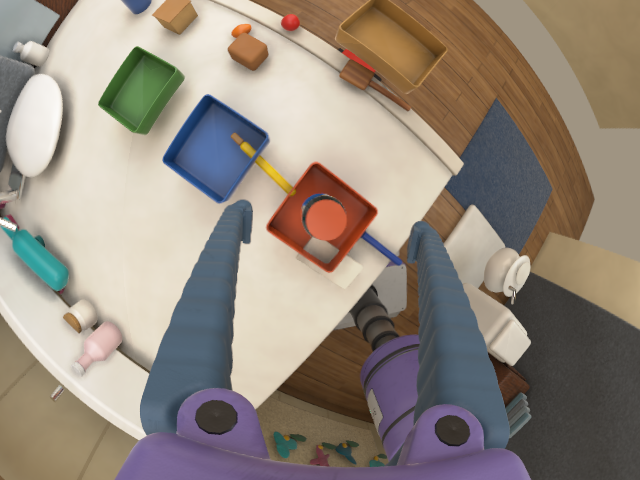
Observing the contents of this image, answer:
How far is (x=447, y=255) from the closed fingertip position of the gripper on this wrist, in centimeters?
14.9

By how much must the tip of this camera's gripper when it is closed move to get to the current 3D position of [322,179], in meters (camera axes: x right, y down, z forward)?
(-0.009, -0.093, 0.134)

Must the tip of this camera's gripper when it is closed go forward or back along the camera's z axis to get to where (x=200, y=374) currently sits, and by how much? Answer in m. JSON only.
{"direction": "back", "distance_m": 0.247}

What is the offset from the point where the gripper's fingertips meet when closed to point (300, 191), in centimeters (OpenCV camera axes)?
(-4.8, -7.1, 13.5)

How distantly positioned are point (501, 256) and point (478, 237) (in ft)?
1.117

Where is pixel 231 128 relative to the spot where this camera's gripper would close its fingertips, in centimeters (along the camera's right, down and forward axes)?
(-17.0, -18.3, 9.4)

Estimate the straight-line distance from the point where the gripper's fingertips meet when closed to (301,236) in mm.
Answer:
161

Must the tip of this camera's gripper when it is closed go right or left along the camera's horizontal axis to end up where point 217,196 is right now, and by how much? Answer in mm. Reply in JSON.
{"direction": "left", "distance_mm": 192}

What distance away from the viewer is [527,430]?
0.867 metres

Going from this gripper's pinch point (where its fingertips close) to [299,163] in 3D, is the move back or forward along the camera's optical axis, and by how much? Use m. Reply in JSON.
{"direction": "forward", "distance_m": 0.168}

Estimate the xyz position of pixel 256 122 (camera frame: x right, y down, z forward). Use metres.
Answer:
(-0.123, -0.228, 0.442)

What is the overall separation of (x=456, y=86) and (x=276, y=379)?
1.903 m

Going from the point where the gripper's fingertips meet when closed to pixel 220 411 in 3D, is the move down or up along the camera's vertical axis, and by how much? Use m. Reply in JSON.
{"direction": "down", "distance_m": 0.051}

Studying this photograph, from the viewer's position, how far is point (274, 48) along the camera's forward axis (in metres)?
0.405

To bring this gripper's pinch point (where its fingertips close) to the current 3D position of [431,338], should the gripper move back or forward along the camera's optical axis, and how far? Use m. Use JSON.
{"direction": "back", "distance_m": 0.204}

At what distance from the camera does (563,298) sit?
1.190 metres

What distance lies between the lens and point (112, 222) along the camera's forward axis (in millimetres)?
447

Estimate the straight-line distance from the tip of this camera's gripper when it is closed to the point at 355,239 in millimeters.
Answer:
136

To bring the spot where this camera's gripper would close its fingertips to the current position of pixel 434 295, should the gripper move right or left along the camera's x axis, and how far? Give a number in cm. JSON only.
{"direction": "right", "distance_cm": 4.7}

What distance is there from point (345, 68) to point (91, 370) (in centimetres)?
88.3
